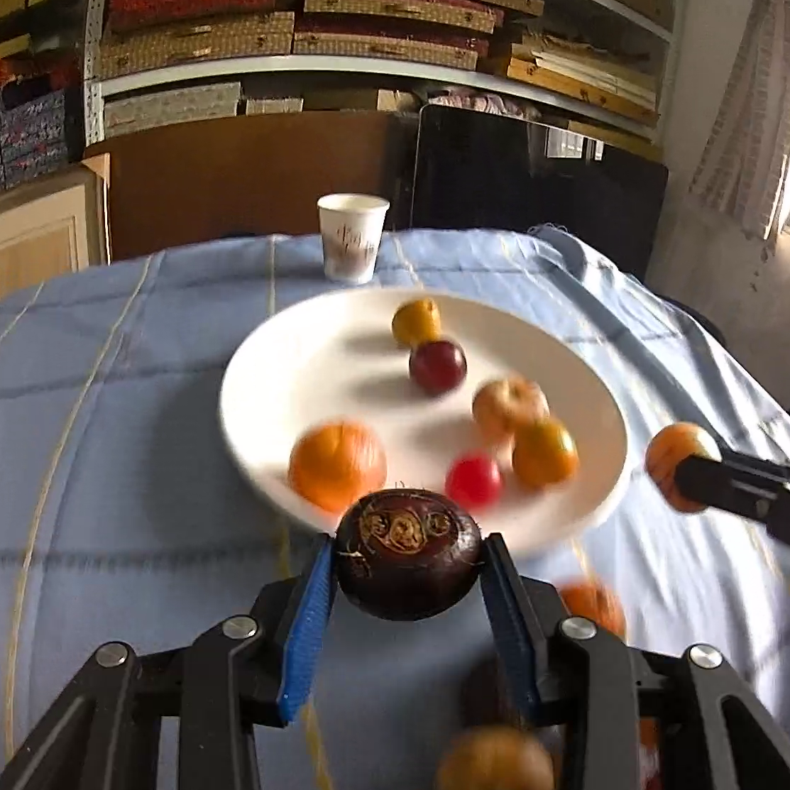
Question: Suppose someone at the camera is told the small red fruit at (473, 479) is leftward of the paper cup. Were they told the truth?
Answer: no

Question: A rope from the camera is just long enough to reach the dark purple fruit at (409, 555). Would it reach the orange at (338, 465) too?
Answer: no

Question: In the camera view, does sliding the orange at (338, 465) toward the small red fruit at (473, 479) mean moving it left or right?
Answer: right

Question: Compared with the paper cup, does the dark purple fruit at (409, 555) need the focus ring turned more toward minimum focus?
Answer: yes

